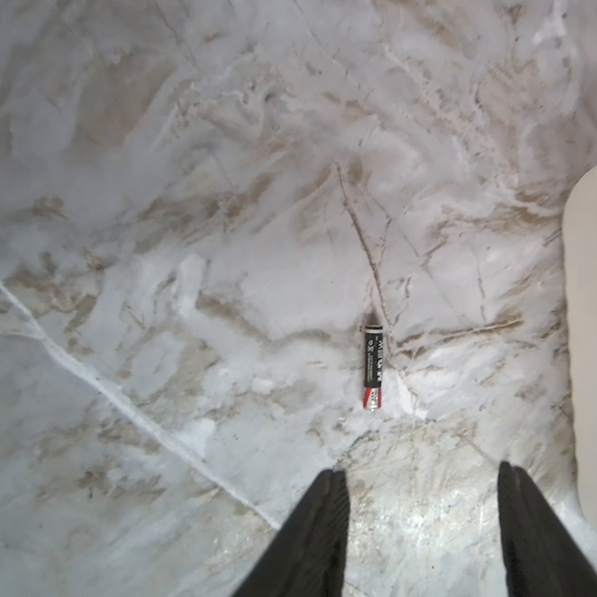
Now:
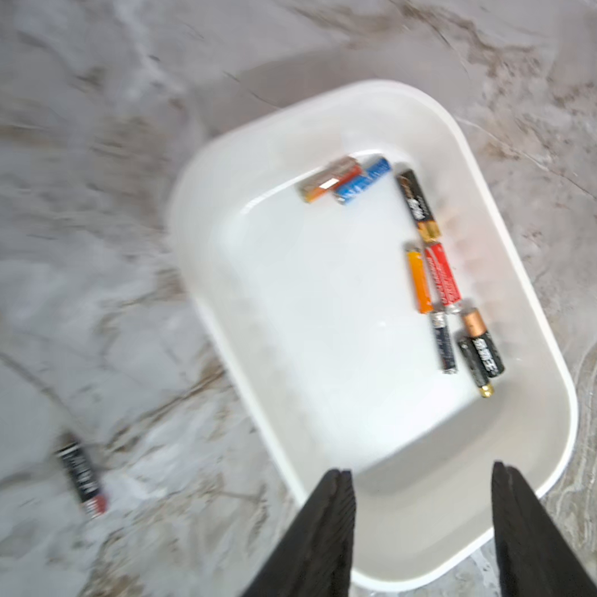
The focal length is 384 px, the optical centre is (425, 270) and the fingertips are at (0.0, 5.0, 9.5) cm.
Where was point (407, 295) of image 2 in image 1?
out of view
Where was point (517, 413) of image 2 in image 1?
out of view
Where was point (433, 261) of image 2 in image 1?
out of view
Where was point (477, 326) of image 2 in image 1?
out of view
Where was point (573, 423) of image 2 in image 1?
out of view
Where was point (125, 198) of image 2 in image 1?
[497, 124]
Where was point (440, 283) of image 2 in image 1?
out of view
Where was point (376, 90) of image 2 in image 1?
out of view
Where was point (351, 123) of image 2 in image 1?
out of view
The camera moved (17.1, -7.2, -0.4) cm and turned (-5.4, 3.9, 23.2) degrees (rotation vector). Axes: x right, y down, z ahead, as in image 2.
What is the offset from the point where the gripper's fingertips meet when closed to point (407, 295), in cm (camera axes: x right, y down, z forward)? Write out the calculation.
Same point in image 1: out of view, so can't triangulate
Estimated depth ~ 27.6 cm
Right of the camera = (x - centre x) * depth / focal length = (407 - 425) * 27.6 / 384 = -1.3 cm
Down from the camera = (y - centre y) * depth / focal length = (295 - 270) * 27.6 / 384 = 1.8 cm
From the fingertips = (right, down, depth) - fingertips = (-1.3, 1.8, 27.6) - (0.0, 5.0, 9.5) = (-1.3, -3.2, 18.1) cm
Would closing now pinch that exact spot? no
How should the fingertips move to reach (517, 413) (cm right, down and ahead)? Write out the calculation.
Same point in image 1: out of view, so can't triangulate
Estimated depth ~ 28.8 cm
Right of the camera ~ 6.9 cm
Down from the camera ~ 10.0 cm
From the fingertips = (right, down, depth) - fingertips = (6.9, 10.0, 28.8) - (0.0, 5.0, 9.5) = (6.9, 5.0, 19.3) cm
Would closing now pinch that exact spot? no
